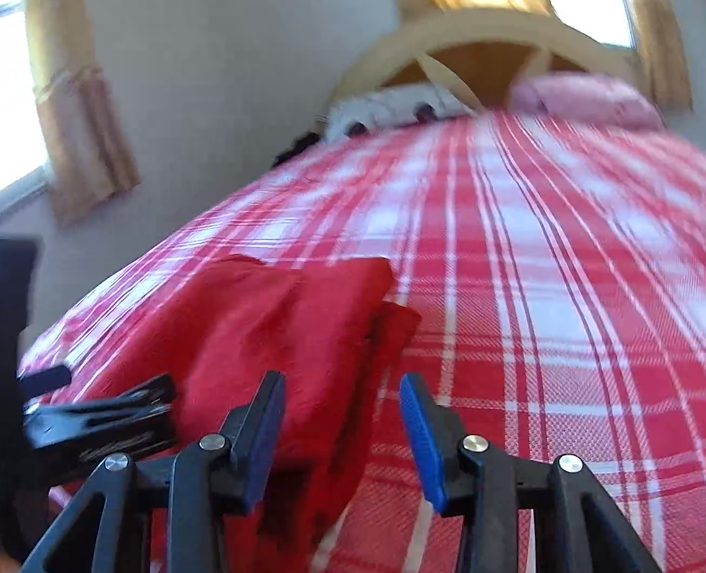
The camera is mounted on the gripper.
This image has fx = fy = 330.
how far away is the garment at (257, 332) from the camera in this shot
19.1 cm
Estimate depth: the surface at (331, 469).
14.1 cm
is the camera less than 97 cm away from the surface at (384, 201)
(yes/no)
Yes
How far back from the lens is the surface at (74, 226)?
96.3 cm
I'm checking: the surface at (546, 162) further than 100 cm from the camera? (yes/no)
No
